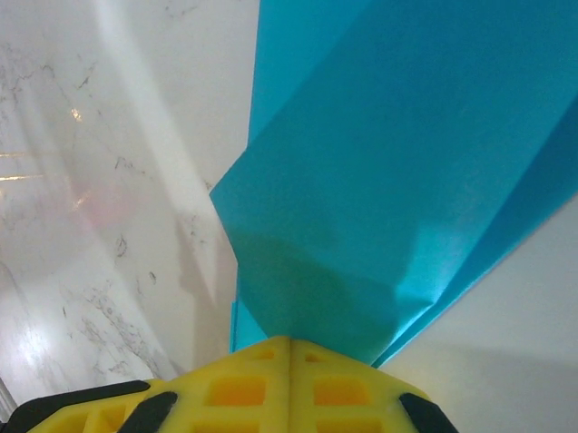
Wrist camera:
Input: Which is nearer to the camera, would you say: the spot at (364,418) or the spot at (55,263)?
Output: The spot at (364,418).
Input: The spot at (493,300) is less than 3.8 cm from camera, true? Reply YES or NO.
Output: NO.
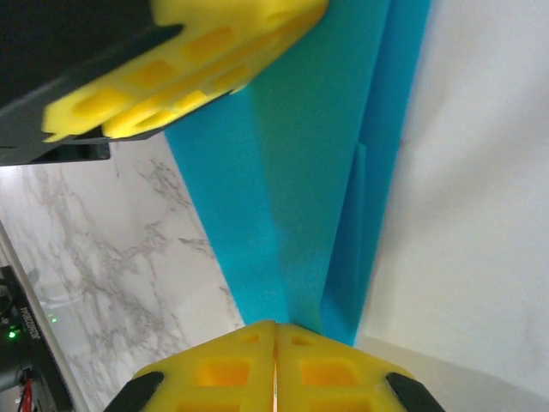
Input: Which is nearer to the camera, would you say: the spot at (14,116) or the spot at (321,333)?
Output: The spot at (14,116).
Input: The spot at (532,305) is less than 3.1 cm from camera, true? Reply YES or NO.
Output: NO.
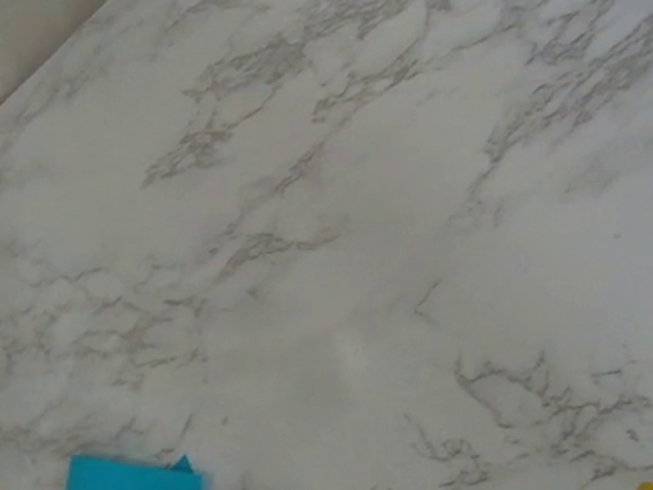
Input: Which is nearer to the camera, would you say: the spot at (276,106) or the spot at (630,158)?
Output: The spot at (630,158).
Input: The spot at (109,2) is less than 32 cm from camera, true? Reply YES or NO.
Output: NO.
